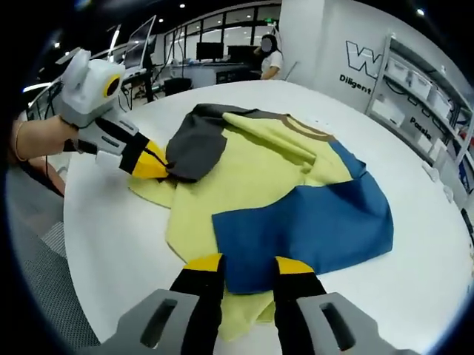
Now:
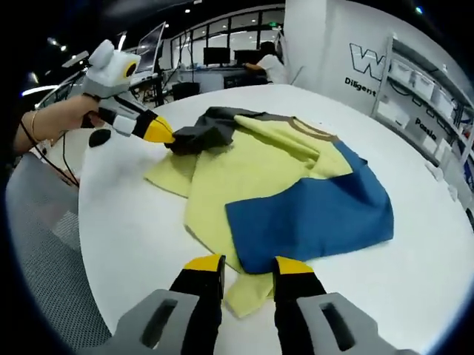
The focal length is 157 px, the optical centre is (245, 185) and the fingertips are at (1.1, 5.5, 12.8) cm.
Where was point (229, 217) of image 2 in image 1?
[216, 229]
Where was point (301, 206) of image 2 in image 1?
[295, 217]
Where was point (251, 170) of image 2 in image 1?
[241, 175]
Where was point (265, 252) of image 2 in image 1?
[255, 268]
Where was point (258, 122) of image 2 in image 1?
[249, 120]
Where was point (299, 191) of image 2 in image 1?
[294, 200]
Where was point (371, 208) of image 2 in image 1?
[370, 217]
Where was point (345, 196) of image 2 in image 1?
[343, 204]
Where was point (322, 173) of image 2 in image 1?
[319, 179]
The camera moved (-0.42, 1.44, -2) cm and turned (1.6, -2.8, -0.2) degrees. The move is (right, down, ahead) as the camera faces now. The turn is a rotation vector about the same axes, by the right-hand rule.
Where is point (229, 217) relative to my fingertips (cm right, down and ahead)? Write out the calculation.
Same point in image 1: (216, 229)
Lens distortion: too large to triangulate
Depth ≈ 16.5 cm
Right of the camera = (x - centre x) · depth / focal length = (229 - 245) · 16.5 / 157 = -1.7 cm
Down from the camera = (y - centre y) · depth / focal length = (217 - 185) · 16.5 / 157 = 3.4 cm
Offset = (right, down, depth) - fingertips = (-1.7, 3.4, 16.5) - (1.1, 5.5, 12.8) = (-2.8, -2.1, 3.7) cm
Between the fingers? no
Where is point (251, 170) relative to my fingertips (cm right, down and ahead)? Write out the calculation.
Same point in image 1: (241, 175)
Lens distortion: small
Corrected for the turn = (241, 175) rotated by (-1.6, 2.8, 0.2) degrees = (249, 179)
Shift in y = 179 - 170 = 9 px, too small to triangulate
Depth ≈ 22.1 cm
Right of the camera = (x - centre x) · depth / focal length = (251 - 245) · 22.1 / 157 = 0.8 cm
Down from the camera = (y - centre y) · depth / focal length = (170 - 185) · 22.1 / 157 = -2.1 cm
Offset = (right, down, depth) - fingertips = (0.8, -2.1, 22.1) - (1.1, 5.5, 12.8) = (-0.3, -7.6, 9.3) cm
Between the fingers? no
